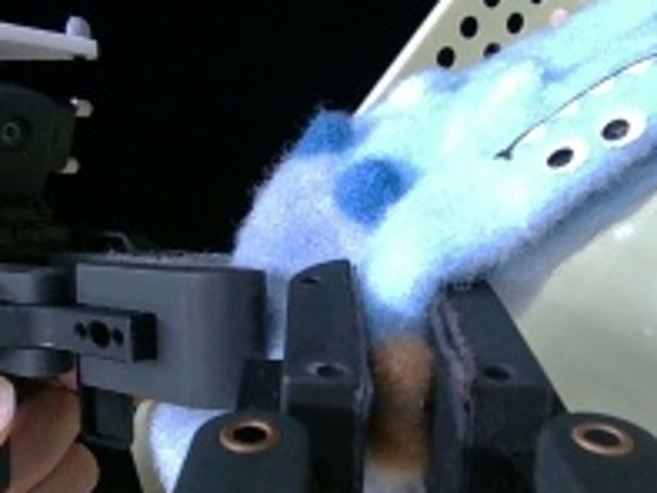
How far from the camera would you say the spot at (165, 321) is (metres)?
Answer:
About 0.123 m
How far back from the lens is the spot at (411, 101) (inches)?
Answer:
About 4.7 in
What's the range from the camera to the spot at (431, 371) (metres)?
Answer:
About 0.090 m
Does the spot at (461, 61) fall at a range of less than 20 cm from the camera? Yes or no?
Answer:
No
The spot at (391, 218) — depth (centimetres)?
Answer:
About 10.1 cm
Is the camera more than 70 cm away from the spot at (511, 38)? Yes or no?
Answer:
No
